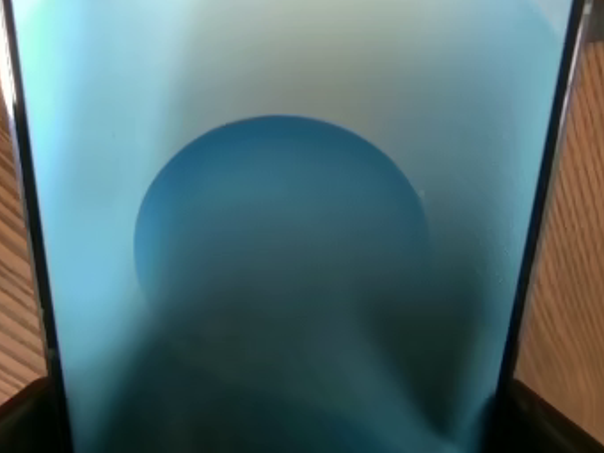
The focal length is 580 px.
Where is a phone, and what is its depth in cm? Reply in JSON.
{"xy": [288, 54], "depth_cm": 6.9}
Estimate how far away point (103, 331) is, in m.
0.08
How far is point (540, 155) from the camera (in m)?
0.07
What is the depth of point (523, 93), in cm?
7.0
